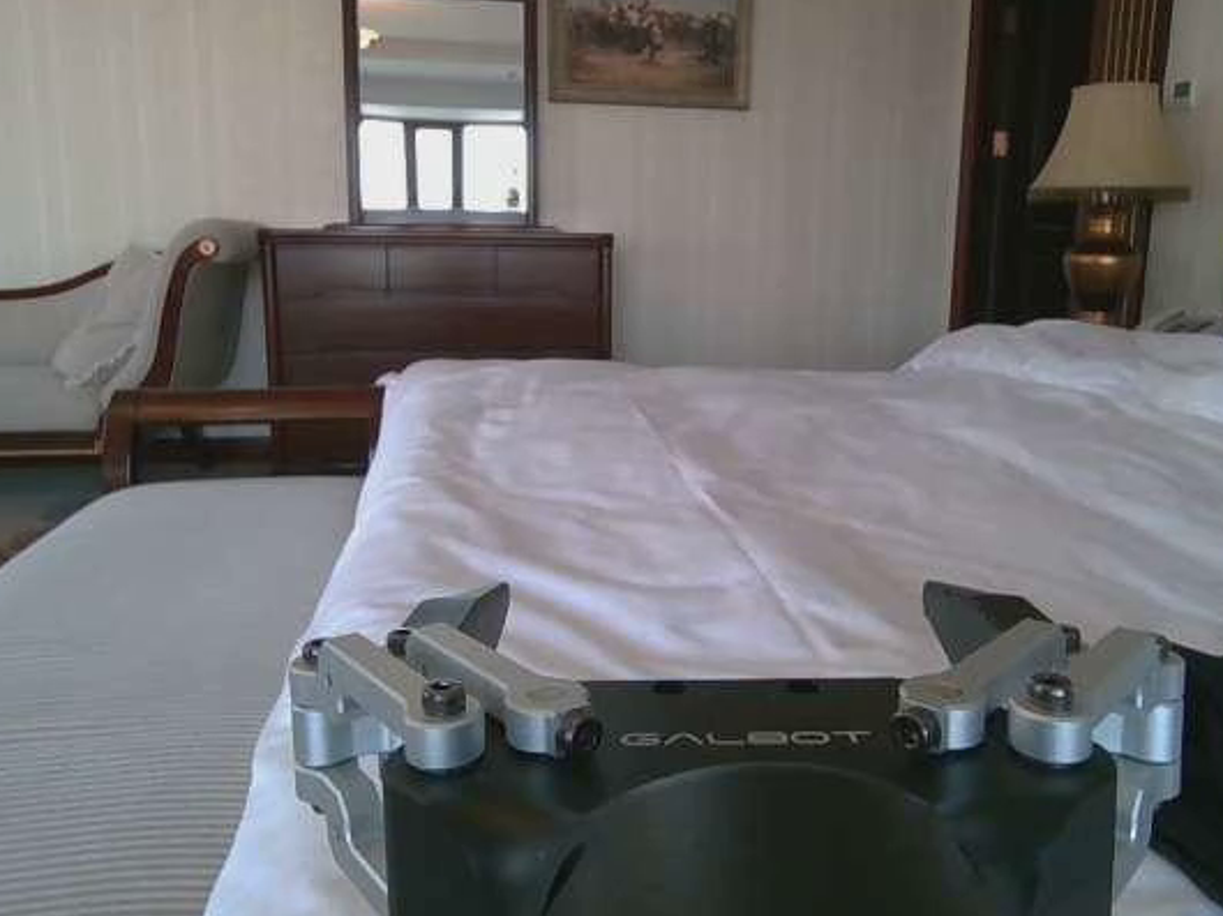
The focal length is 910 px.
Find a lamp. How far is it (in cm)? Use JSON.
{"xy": [1113, 162], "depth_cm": 249.3}
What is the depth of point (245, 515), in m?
1.328
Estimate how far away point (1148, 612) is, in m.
0.633
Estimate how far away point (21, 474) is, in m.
3.042
